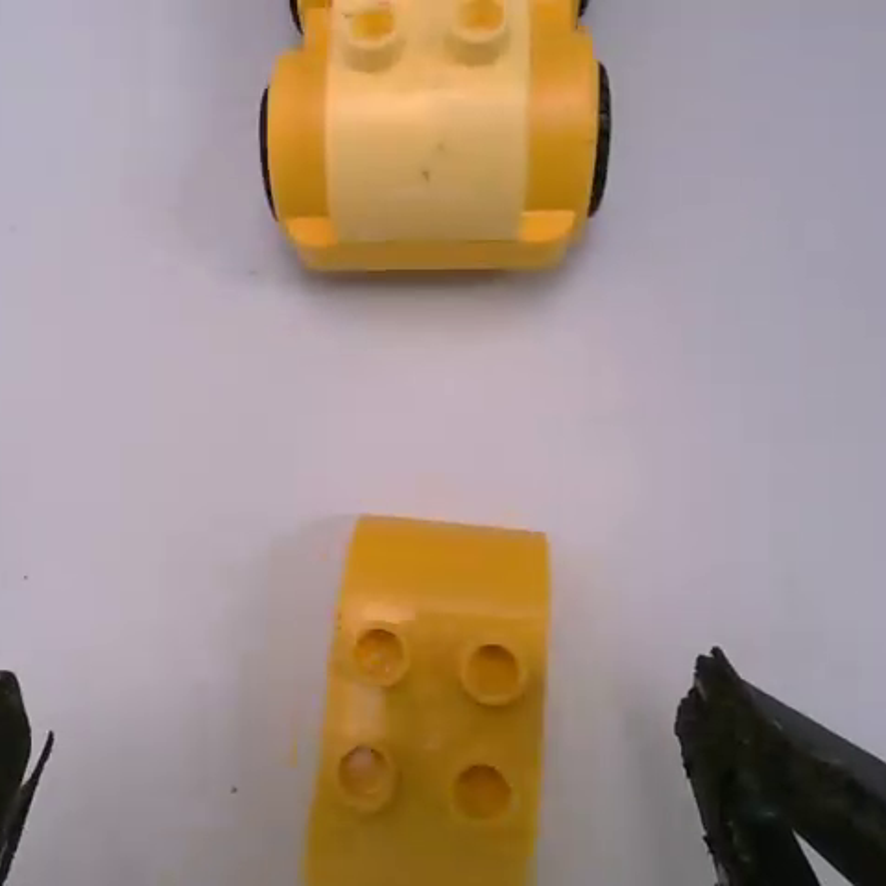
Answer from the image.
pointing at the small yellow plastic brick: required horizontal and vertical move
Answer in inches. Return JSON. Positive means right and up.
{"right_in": 0.5, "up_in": -0.2}
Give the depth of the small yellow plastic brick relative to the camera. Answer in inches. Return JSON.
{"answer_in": 4.0}
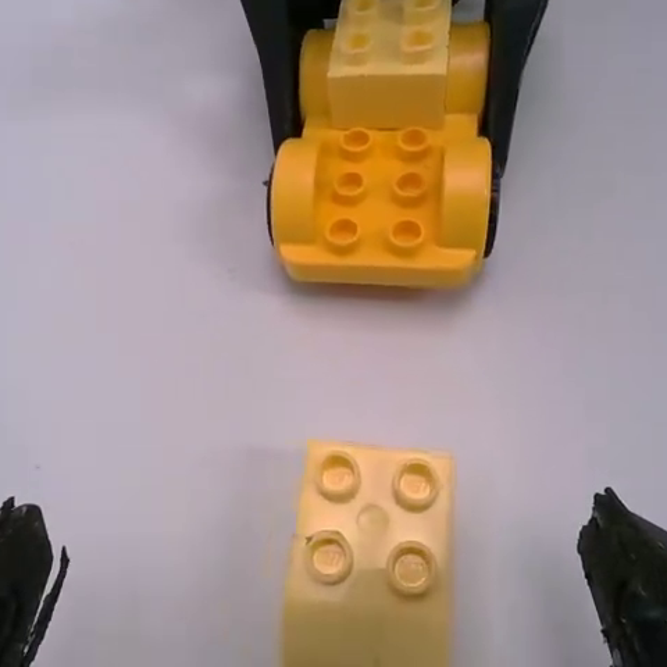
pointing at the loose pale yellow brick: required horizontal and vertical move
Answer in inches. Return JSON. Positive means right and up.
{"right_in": 0.4, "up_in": -0.7}
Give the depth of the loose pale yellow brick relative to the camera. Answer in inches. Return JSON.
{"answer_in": 4.1}
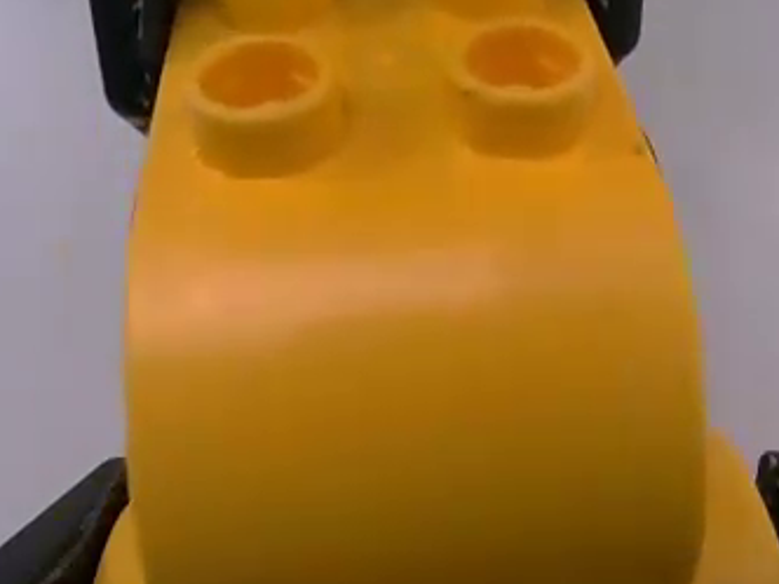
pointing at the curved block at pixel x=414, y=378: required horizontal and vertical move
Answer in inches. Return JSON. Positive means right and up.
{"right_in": -0.1, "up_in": 1.5}
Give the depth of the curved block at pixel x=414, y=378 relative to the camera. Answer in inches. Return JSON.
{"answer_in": 2.1}
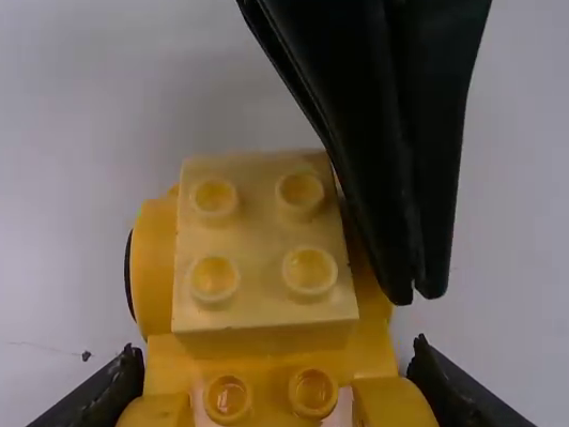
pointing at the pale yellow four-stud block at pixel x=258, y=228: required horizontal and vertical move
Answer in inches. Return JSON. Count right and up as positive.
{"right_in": -0.1, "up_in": 1.4}
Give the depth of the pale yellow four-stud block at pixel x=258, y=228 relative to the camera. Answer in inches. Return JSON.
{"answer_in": 3.3}
